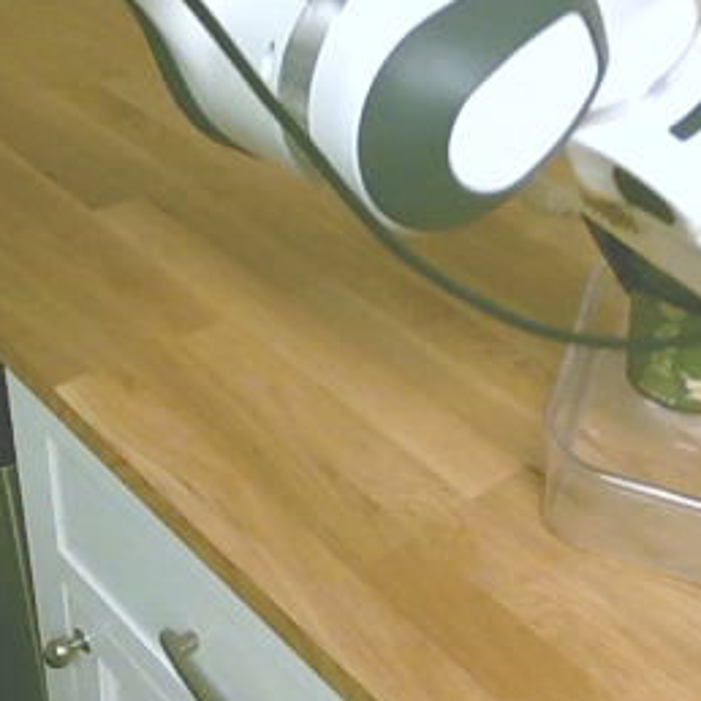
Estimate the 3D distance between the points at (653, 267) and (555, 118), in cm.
25.8
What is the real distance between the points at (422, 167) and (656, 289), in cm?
30.7
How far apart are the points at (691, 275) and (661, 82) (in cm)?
10.9
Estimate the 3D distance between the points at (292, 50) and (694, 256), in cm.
21.2
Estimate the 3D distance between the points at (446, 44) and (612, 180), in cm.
12.9
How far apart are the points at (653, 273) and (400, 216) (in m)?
0.283
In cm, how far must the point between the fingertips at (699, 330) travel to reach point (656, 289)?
3.6
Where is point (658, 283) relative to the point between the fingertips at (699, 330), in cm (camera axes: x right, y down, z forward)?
-1.9, -2.8, 1.4
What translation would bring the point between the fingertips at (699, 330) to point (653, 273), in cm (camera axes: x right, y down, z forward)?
-2.5, -3.3, 0.6
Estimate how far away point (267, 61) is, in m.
0.391
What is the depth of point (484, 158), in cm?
37.1
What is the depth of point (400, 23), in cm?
35.0
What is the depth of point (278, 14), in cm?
38.9
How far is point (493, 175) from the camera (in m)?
0.377
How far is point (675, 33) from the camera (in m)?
0.417
